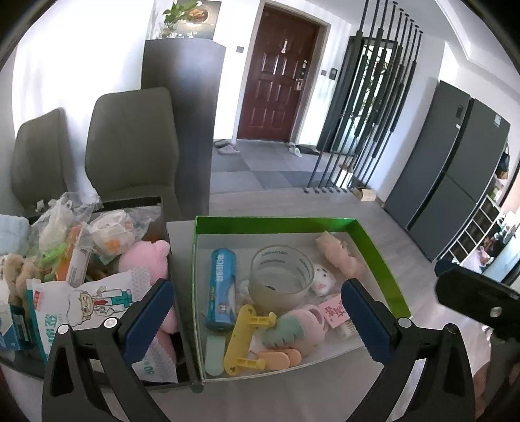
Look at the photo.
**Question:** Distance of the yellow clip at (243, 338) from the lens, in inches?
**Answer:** 7.5

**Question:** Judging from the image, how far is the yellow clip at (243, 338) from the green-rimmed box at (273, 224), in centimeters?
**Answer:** 16.3

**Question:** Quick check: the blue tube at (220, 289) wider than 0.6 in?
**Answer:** Yes.

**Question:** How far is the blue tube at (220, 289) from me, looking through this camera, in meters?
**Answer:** 0.227

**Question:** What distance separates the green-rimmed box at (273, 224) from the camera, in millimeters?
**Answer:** 291

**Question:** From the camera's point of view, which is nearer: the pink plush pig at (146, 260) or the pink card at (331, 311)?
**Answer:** pink plush pig

